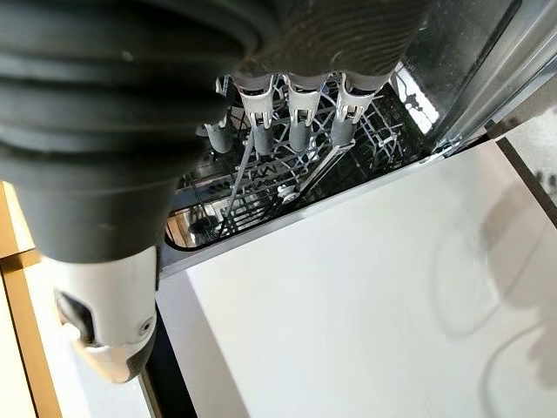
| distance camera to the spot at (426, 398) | 0.275 meters |
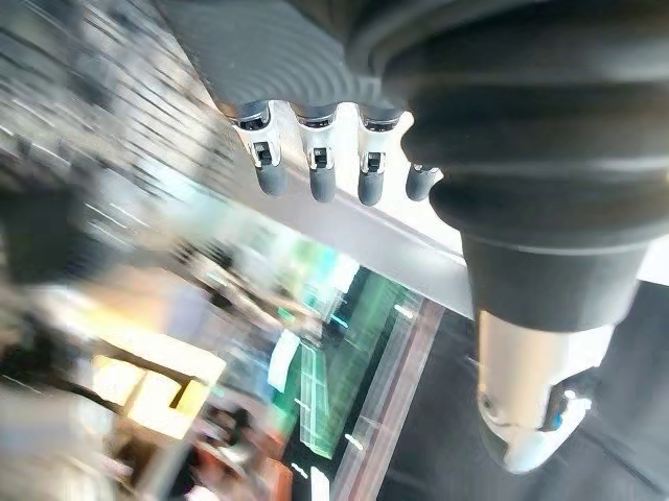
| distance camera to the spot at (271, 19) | 0.063 meters |
